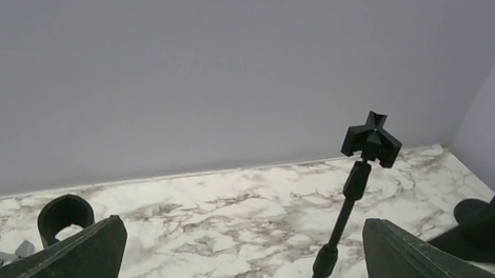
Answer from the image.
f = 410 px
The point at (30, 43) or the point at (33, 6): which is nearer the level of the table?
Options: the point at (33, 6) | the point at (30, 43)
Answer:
the point at (30, 43)
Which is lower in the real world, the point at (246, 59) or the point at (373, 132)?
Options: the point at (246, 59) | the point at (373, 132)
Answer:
the point at (246, 59)
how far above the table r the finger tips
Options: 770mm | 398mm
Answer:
398mm
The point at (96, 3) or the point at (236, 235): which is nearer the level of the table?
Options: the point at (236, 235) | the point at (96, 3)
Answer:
the point at (236, 235)
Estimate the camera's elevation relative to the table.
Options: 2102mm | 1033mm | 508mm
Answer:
508mm
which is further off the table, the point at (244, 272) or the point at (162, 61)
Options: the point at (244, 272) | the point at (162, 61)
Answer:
the point at (162, 61)
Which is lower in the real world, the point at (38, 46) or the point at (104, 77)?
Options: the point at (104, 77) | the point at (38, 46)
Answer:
the point at (104, 77)
